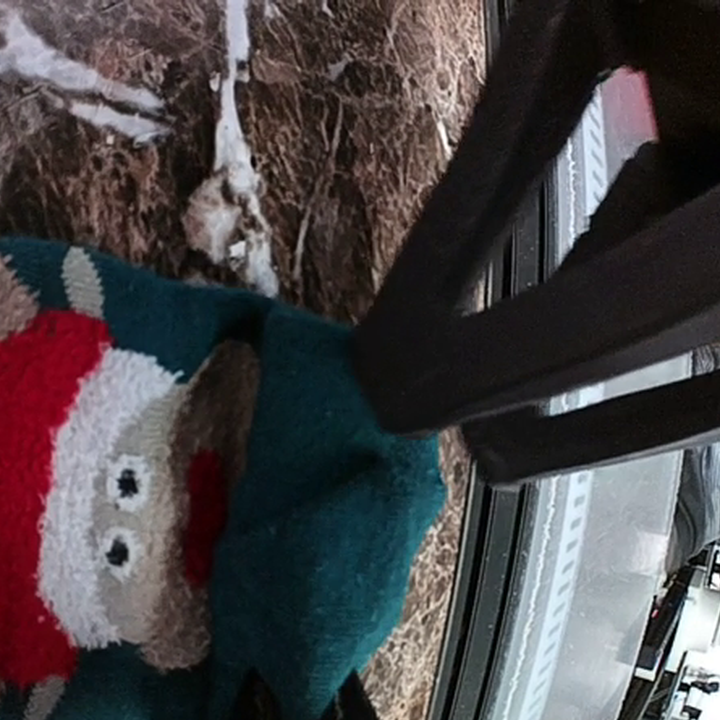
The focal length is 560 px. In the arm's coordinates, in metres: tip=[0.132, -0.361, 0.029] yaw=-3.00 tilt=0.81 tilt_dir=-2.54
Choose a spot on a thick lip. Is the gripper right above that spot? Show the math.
Thick lip: at (207, 473)
Spot straight below the gripper: (243, 646)
Error right in the picture ≈ -0.012 m
Error up in the picture ≈ 0.039 m
Picture right, in the arm's axes = (cos(yaw), sin(yaw)) = (cos(-3.00), sin(-3.00)) = (-0.990, -0.141)
Picture up, in the arm's axes = (-sin(yaw), cos(yaw)) = (0.141, -0.990)
Move = error right × picture right + error up × picture up = -0.012 × (-0.990, -0.141) + 0.039 × (0.141, -0.990) = (0.017, -0.037) m
New position = tip + move = (0.132, -0.361) + (0.017, -0.037) = (0.149, -0.398) m
Distance to move = √(0.017² + (-0.037)²) = 0.041 m
Lined up (within 0.02 m)? 0.041 ≥ 0.02, so no
